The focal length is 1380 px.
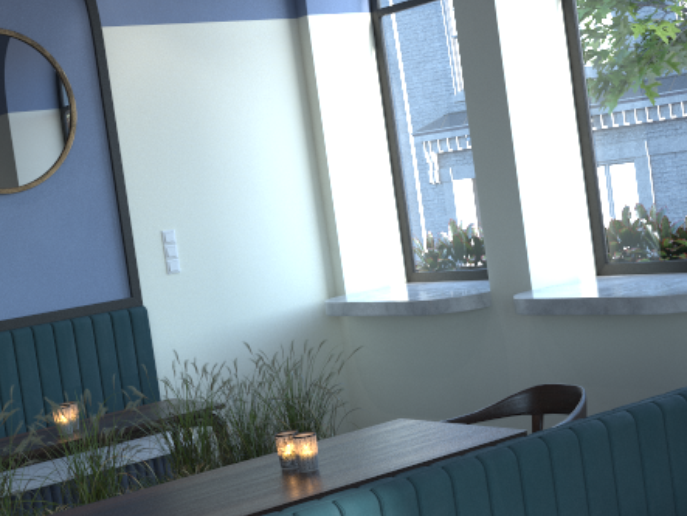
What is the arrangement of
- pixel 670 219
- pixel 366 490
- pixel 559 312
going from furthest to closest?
1. pixel 670 219
2. pixel 559 312
3. pixel 366 490

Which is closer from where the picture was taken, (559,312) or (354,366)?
(559,312)

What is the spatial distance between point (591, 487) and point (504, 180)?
3571 mm

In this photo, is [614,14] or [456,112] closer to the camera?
[614,14]

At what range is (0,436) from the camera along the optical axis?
7.00m

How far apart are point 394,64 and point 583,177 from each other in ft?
5.53

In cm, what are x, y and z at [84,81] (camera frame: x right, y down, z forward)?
(-139, -95, 743)

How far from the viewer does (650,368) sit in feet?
20.9

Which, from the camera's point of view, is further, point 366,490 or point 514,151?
point 514,151

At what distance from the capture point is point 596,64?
7046 millimetres

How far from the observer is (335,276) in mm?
8311

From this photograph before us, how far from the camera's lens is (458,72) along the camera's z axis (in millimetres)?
7908

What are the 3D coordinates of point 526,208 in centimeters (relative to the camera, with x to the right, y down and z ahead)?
(93, -25, 695)

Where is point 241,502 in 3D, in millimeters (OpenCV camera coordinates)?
(-307, 736, 4139)

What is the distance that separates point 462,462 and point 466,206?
15.6 feet

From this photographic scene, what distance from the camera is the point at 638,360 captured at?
643 cm

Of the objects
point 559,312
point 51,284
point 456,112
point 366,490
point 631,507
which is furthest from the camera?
point 456,112

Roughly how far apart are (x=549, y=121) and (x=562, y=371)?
4.22 ft

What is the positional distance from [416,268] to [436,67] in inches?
49.6

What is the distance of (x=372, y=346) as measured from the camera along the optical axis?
8.11 m

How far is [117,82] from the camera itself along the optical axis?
7544 mm

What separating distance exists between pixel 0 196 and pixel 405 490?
14.6ft

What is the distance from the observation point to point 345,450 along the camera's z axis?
4727 millimetres
